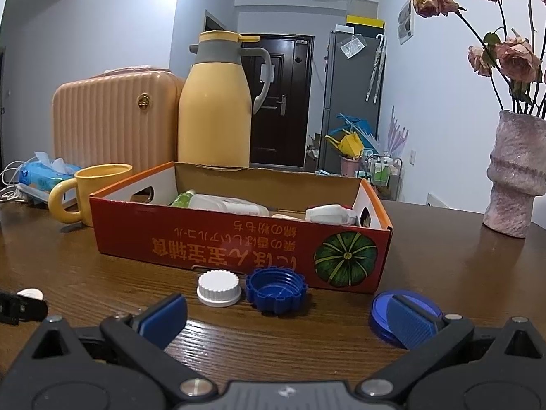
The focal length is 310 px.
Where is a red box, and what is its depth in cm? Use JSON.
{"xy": [345, 259], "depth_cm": 28.2}
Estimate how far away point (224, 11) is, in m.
3.429
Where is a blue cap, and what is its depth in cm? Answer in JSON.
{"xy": [281, 285], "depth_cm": 28.0}
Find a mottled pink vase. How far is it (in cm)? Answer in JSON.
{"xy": [518, 169], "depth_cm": 44.7}
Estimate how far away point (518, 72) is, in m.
0.312
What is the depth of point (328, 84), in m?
2.789
